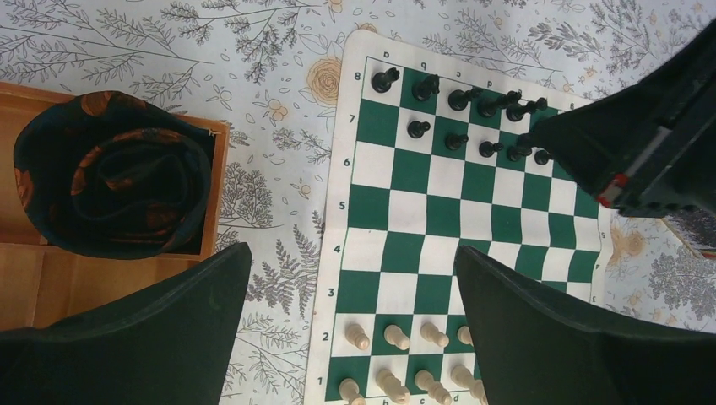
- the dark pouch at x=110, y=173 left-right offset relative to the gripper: 13.9 cm left
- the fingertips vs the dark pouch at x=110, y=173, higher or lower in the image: lower
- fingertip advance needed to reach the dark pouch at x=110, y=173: 6.3 cm
